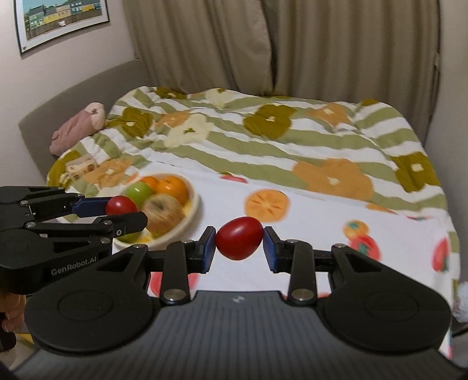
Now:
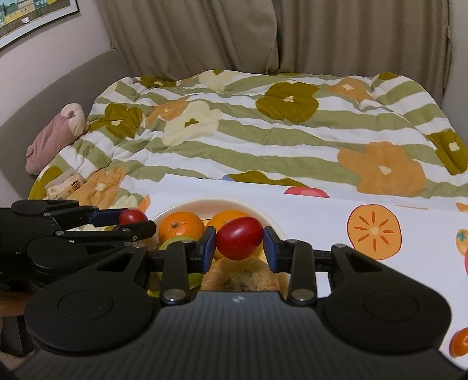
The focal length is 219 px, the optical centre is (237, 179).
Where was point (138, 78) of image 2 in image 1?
[154, 88]
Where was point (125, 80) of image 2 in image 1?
[143, 88]
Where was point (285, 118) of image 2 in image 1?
[263, 134]
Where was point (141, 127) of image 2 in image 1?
[149, 130]
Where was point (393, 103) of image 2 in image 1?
[368, 127]
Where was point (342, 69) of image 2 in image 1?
[332, 94]
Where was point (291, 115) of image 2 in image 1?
[268, 132]
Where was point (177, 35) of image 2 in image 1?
[191, 54]
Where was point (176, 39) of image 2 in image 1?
[190, 57]
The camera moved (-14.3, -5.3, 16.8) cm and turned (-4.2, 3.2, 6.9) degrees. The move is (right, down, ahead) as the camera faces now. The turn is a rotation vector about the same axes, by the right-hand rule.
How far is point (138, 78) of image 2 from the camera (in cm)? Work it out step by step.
Same point in image 1: (154, 88)
Lens distortion: too large to triangulate
Depth by eye ≈ 117.2 cm
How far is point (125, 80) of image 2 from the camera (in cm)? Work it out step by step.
Same point in image 1: (143, 88)
Lens distortion: too large to triangulate
Depth by eye ≈ 107.1 cm
